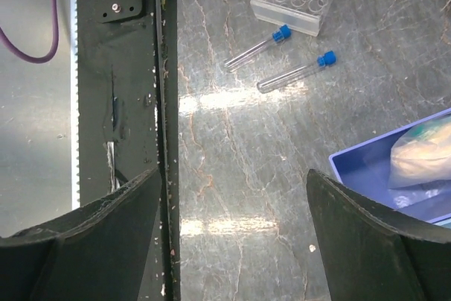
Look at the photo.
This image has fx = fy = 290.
Horizontally, relative to the blue tray at pixel (357,167), is the whitish bag at pixel (434,147) left or right in the picture?
right
Does 2 centimetres of forward motion undershoot the whitish bag at pixel (434,147), in terms of where the gripper's fingertips end up?
yes
